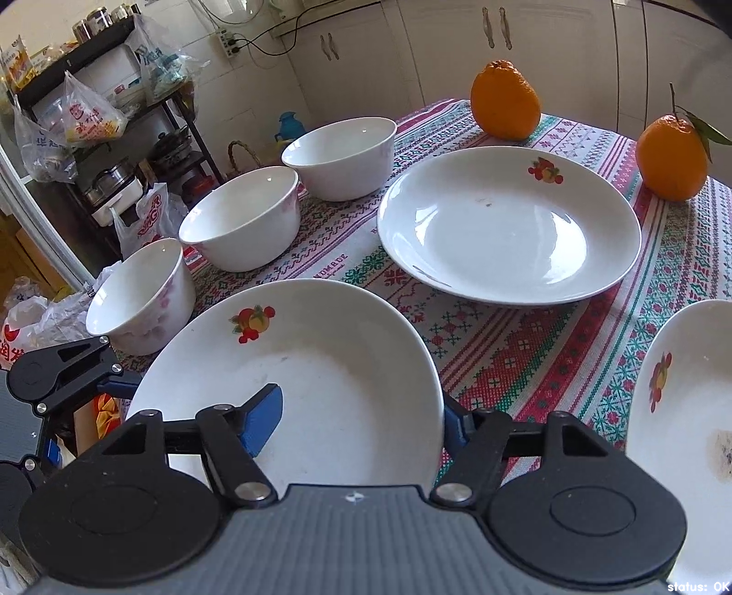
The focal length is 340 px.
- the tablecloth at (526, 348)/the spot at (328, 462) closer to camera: The spot at (328, 462)
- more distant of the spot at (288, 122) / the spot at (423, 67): The spot at (288, 122)
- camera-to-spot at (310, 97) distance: 1589 millimetres
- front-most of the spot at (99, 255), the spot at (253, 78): The spot at (99, 255)
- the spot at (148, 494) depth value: 49 millimetres
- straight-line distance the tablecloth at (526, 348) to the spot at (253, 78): 1839 millimetres
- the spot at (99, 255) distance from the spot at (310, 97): 1334 millimetres
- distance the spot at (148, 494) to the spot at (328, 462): 97 millimetres
